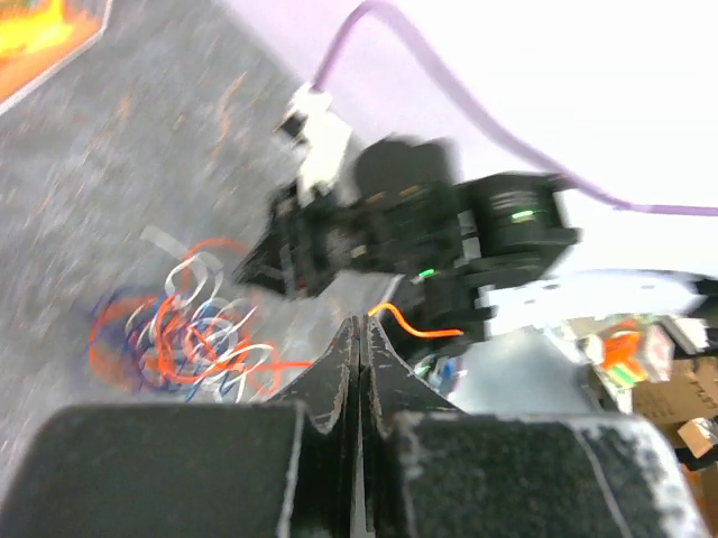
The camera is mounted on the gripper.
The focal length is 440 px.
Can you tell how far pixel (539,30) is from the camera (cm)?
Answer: Depth: 55.2 centimetres.
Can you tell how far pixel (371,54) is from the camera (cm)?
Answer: Depth: 64.6 centimetres.
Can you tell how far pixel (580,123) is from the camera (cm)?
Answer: Depth: 60.2 centimetres.
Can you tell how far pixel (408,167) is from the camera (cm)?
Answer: Depth: 28.3 centimetres.
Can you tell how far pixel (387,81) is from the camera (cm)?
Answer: Depth: 66.2 centimetres.
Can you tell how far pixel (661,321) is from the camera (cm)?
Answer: Depth: 121.0 centimetres.
